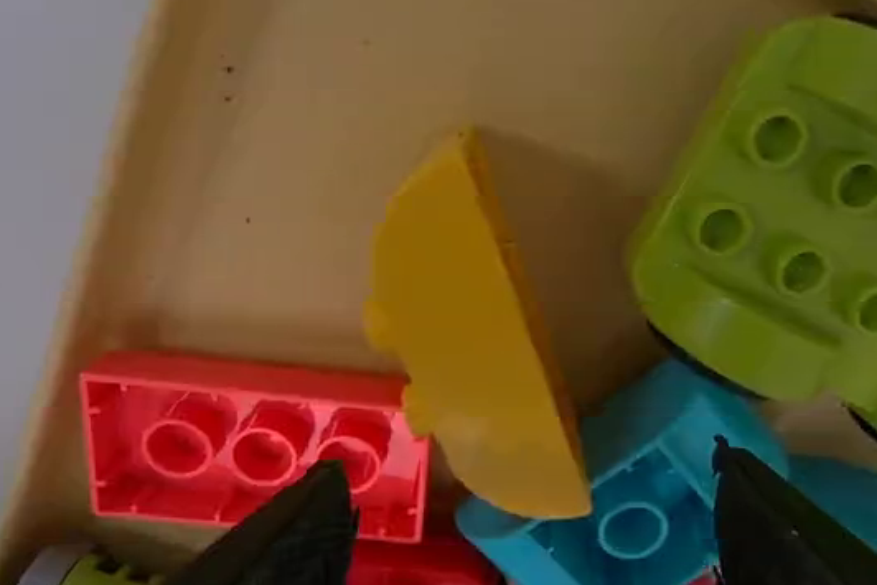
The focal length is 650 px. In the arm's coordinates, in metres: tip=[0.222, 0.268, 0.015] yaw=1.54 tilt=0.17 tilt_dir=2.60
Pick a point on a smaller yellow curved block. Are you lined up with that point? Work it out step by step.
Smaller yellow curved block: at (477, 348)
Going straight down, the gripper lands at: (529, 451)
Error right in the image ≈ -0.009 m
Error up in the image ≈ 0.019 m
Image right, in the arm's axes = (cos(yaw), sin(yaw)) = (cos(1.54), sin(1.54)) = (0.031, 1.000)
Image up, in the arm's axes = (-sin(yaw), cos(yaw)) = (-1.000, 0.031)
Move = error right × image right + error up × image up = -0.009 × (0.031, 1.000) + 0.019 × (-1.000, 0.031) = (-0.019, -0.008) m
Target = tip + move = (0.222, 0.268) + (-0.019, -0.008) = (0.203, 0.260) m
Length of the move = √((-0.019)² + (-0.008)²) = 0.021 m
Lined up (within 0.02 m)? 0.021 ≥ 0.02, so no
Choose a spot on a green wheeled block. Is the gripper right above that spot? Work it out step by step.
Green wheeled block: at (848, 215)
Going straight down, the gripper lands at: (529, 451)
Error right in the image ≈ 0.052 m
Error up in the image ≈ 0.037 m
Image right, in the arm's axes = (cos(yaw), sin(yaw)) = (cos(1.54), sin(1.54)) = (0.031, 1.000)
Image up, in the arm's axes = (-sin(yaw), cos(yaw)) = (-1.000, 0.031)
Move = error right × image right + error up × image up = 0.052 × (0.031, 1.000) + 0.037 × (-1.000, 0.031) = (-0.035, 0.053) m
Target = tip + move = (0.222, 0.268) + (-0.035, 0.053) = (0.187, 0.321) m
Length of the move = √((-0.035)² + 0.053²) = 0.064 m
Lined up (within 0.02 m)? 0.064 ≥ 0.02, so no
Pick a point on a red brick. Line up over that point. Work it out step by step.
Red brick: at (262, 430)
Going straight down, the gripper lands at: (529, 451)
Error right in the image ≈ -0.049 m
Error up in the image ≈ -0.007 m (measured parallel to the ground, though from here the point appears above the landing spot)
Image right, in the arm's axes = (cos(yaw), sin(yaw)) = (cos(1.54), sin(1.54)) = (0.031, 1.000)
Image up, in the arm's axes = (-sin(yaw), cos(yaw)) = (-1.000, 0.031)
Move = error right × image right + error up × image up = -0.049 × (0.031, 1.000) + (-0.007) × (-1.000, 0.031) = (0.005, -0.049) m
Target = tip + move = (0.222, 0.268) + (0.005, -0.049) = (0.227, 0.219) m
Length of the move = √(0.005² + (-0.049)²) = 0.049 m
Lined up already (within 0.02 m)? 0.049 ≥ 0.02, so no
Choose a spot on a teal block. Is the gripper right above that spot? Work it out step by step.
Teal block: at (650, 511)
Going straight down, the gripper lands at: (529, 451)
Error right in the image ≈ 0.024 m
Error up in the image ≈ -0.022 m
Image right, in the arm's axes = (cos(yaw), sin(yaw)) = (cos(1.54), sin(1.54)) = (0.031, 1.000)
Image up, in the arm's axes = (-sin(yaw), cos(yaw)) = (-1.000, 0.031)
Move = error right × image right + error up × image up = 0.024 × (0.031, 1.000) + (-0.022) × (-1.000, 0.031) = (0.023, 0.023) m
Target = tip + move = (0.222, 0.268) + (0.023, 0.023) = (0.245, 0.291) m
Length of the move = √(0.023² + 0.023²) = 0.033 m
Lined up (within 0.02 m)? 0.033 ≥ 0.02, so no
